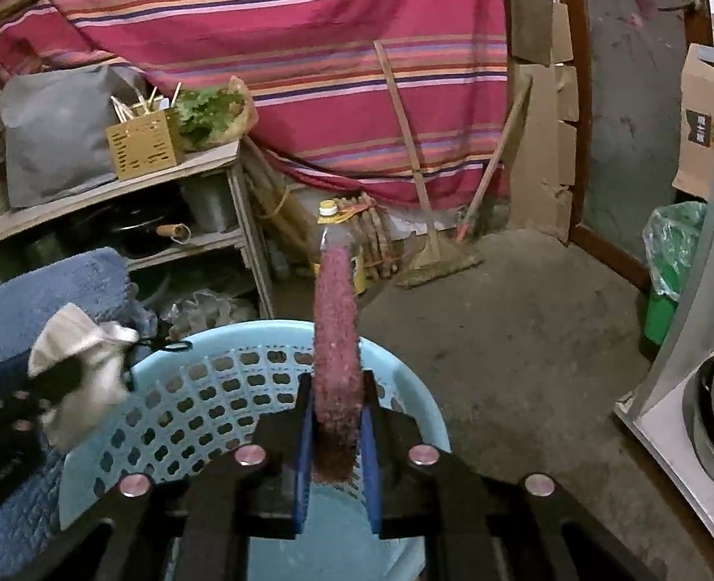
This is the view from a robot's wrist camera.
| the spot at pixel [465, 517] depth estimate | 0.059 metres |
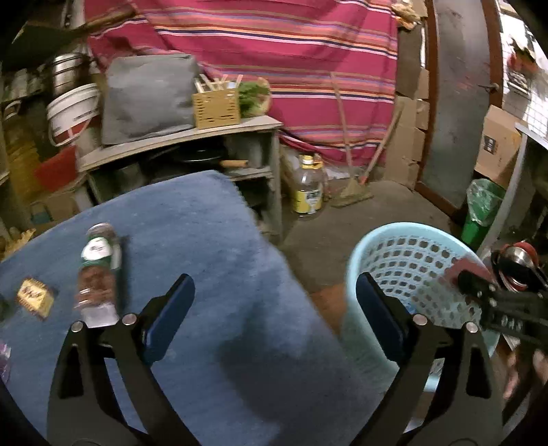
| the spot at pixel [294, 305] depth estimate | 0.190 metres |
